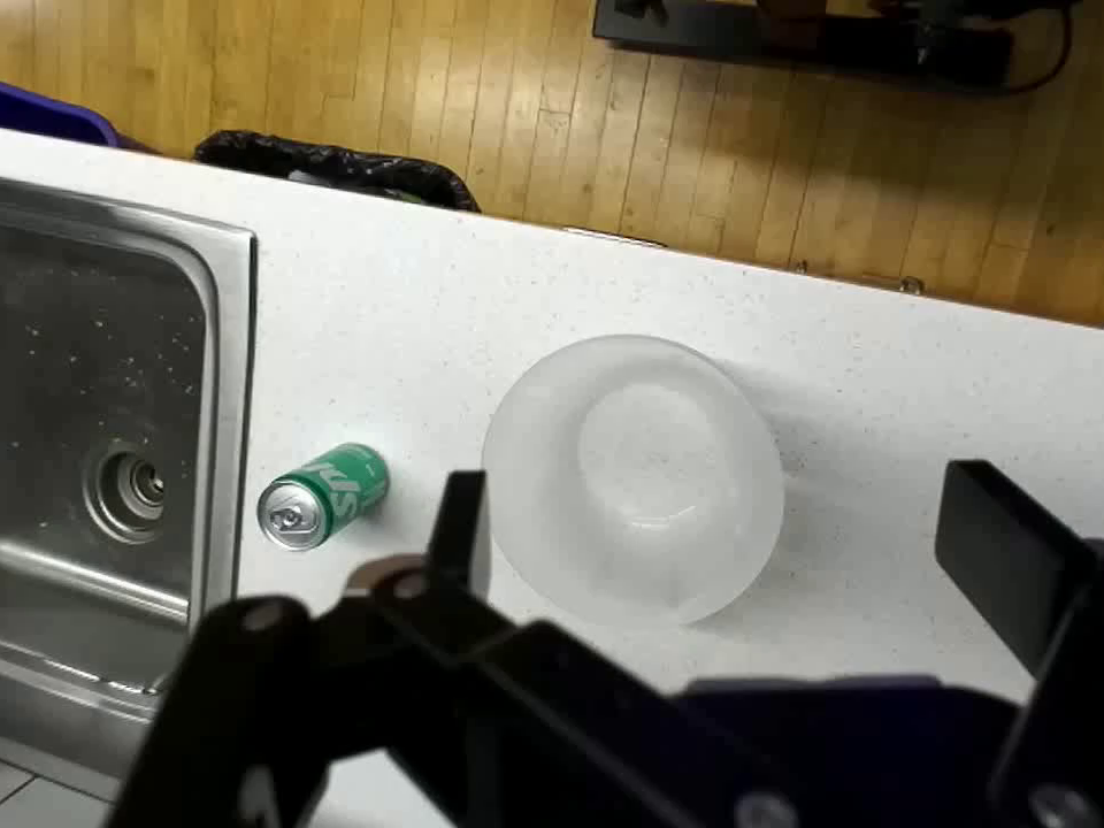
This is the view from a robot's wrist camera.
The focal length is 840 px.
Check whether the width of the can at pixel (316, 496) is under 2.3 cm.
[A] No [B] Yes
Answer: [A]
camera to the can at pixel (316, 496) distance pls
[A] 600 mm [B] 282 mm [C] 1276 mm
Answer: [A]
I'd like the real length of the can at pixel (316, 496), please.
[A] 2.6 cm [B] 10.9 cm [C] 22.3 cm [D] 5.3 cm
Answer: [B]
